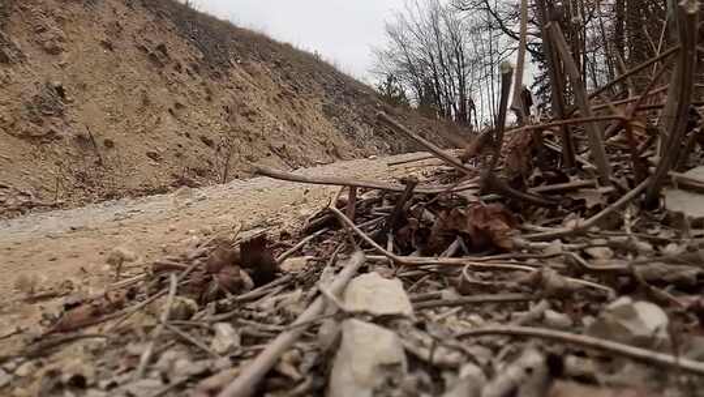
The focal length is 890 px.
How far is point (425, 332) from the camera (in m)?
0.545
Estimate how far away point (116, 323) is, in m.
0.637
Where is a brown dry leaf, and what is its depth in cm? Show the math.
Location: (475, 226)
Edges: (430, 231), (516, 223)
Size in pixels = √((516 - 430)² + (231 - 223)²) = 86 px
Actual size ≈ 6.4 cm
Depth = focal length × actual size / size in pixels = 890 × 6.4 / 86 = 66.2 cm
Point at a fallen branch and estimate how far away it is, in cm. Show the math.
Location: (356, 183)
Edges: (252, 170), (476, 186)
Size in pixels = √((476 - 252)² + (186 - 170)²) = 225 px
Actual size ≈ 18.6 cm
Depth = focal length × actual size / size in pixels = 890 × 18.6 / 225 = 73.6 cm
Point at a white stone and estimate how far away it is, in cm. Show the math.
Location: (631, 324)
Edges: (589, 324), (668, 325)
Size in pixels = √((668 - 589)² + (325 - 324)²) = 79 px
Actual size ≈ 4.4 cm
Depth = focal length × actual size / size in pixels = 890 × 4.4 / 79 = 49.6 cm
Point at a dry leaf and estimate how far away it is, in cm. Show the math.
Location: (258, 260)
Edges: (250, 239), (266, 282)
Size in pixels = √((266 - 250)² + (282 - 239)²) = 46 px
Actual size ≈ 3.6 cm
Depth = focal length × actual size / size in pixels = 890 × 3.6 / 46 = 69.7 cm
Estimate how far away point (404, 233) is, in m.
0.723
